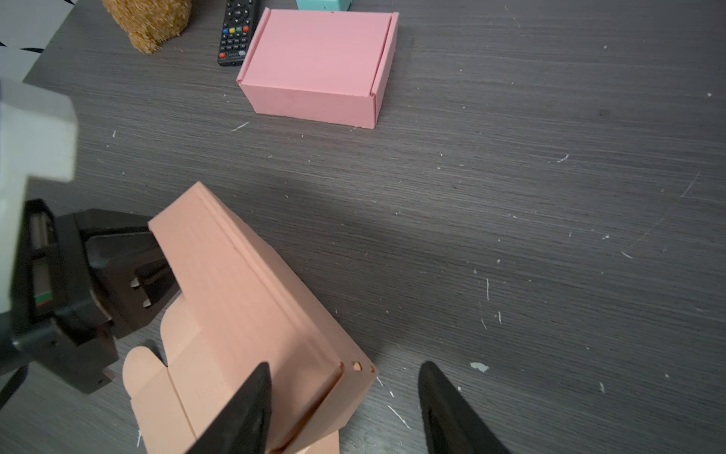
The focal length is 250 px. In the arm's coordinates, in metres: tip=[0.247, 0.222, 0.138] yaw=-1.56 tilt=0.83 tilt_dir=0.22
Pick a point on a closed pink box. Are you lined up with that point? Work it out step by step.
Closed pink box: pixel (321, 66)
Where the gripper would land if lowered vertically: (346, 372)
Error right in the picture ≈ -0.040 m
Error up in the picture ≈ 0.249 m
Picture right, in the arm's axes = (cos(yaw), sin(yaw)) = (cos(-1.56), sin(-1.56)) = (0.011, -1.000)
Picture up, in the arm's axes = (-sin(yaw), cos(yaw)) = (1.000, 0.011)
Move = error right · picture right + error up · picture up = -0.040 · (0.011, -1.000) + 0.249 · (1.000, 0.011) = (0.249, 0.043) m
New position = tip + move = (0.247, 0.222) + (0.249, 0.043) = (0.496, 0.265) m
Length of the move = √(0.249² + 0.043²) = 0.253 m
Lined up (within 0.02 m)? 0.253 ≥ 0.02, so no
